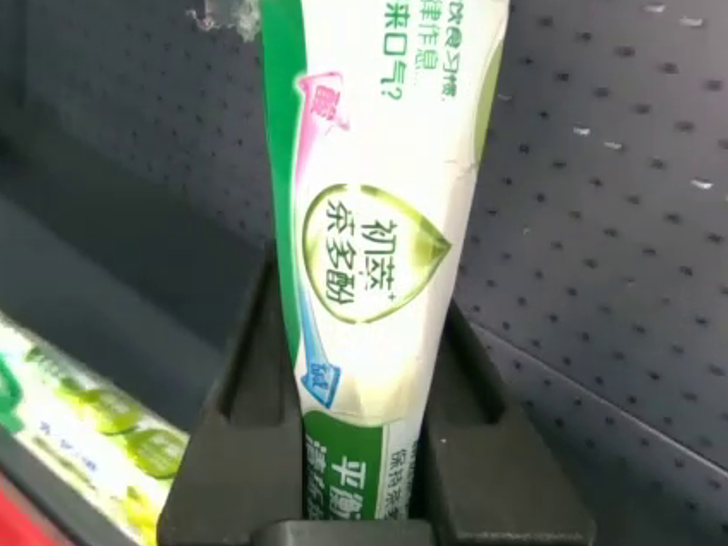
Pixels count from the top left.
From the viewpoint of this photo, the surface at (601, 512) is 16.1 inches away.
The distance between the lens and the surface at (83, 357) is 13.6 inches.
Taking depth into account, the surface at (215, 105) and the surface at (236, 105) are 0.9 inches apart.
Measured from the camera, the surface at (215, 105) is 18.9 inches away.
Taking depth into account, the surface at (677, 332) and the surface at (517, 117) are 7.0 inches apart.
The camera sees the surface at (236, 105) at a depth of 18.5 inches.
From where the picture was taken, the surface at (517, 117) is about 15.1 inches away.
Seen from the camera, the surface at (570, 146) lies at a depth of 14.9 inches.
